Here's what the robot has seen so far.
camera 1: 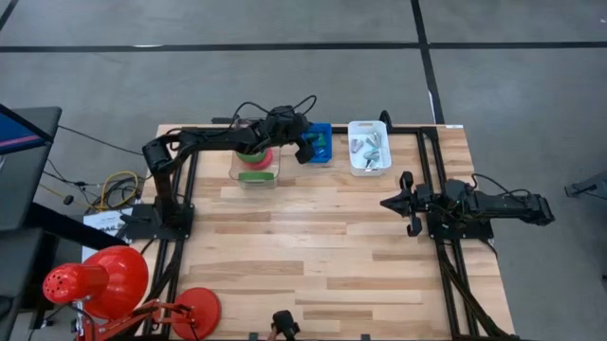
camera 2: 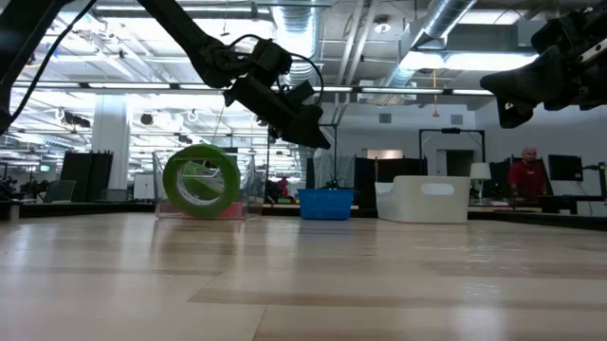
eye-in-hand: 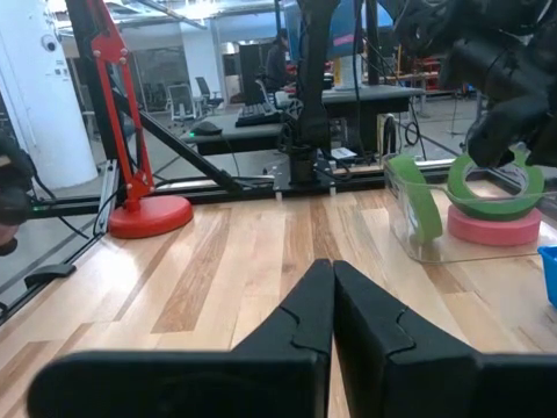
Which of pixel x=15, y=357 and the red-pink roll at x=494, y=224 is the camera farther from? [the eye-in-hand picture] red-pink roll at x=494, y=224
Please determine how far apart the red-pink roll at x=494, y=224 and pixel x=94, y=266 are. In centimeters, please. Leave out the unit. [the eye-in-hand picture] 56.0
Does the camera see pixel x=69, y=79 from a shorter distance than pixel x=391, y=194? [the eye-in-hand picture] No
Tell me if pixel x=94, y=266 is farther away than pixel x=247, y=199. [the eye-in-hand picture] No
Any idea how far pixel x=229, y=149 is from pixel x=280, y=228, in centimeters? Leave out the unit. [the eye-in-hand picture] 63.0
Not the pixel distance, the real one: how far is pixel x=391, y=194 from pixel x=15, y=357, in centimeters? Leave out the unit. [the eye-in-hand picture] 48.4
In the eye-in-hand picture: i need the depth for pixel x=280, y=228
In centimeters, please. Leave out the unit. 62.2
